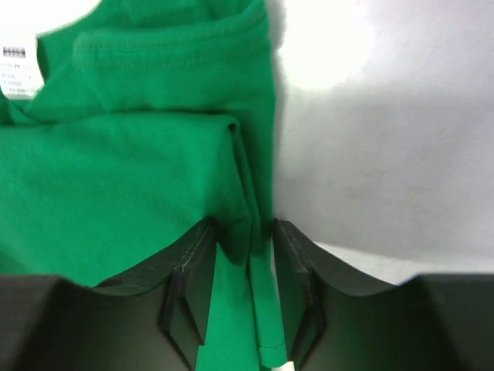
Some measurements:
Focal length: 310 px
Q: What distance along the pointing axis separates the jaws from the white care label?
A: 2.1 inches
Q: How far away from the fingertips is the green cloth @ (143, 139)?
A: 2.3 inches
Q: gripper to the white care label: go left or go right?
A: left
